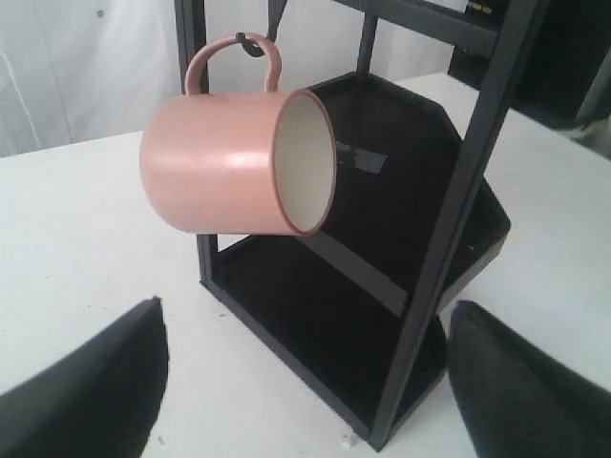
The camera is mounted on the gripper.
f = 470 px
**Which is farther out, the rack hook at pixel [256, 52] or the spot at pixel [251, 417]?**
spot at pixel [251, 417]

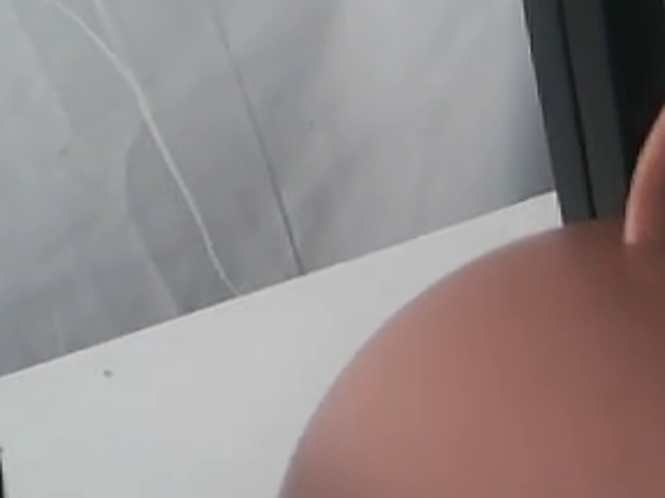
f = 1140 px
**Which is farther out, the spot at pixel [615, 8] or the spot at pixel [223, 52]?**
spot at pixel [223, 52]

